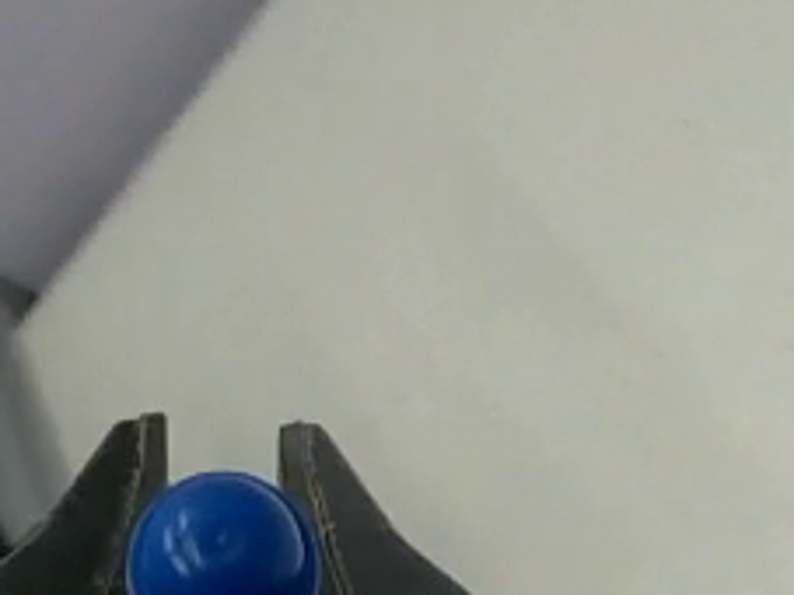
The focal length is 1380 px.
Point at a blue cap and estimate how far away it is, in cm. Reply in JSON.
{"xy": [222, 561], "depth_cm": 9.4}
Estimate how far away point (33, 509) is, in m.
0.687
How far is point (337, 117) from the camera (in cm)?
62.6
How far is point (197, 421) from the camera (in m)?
0.617
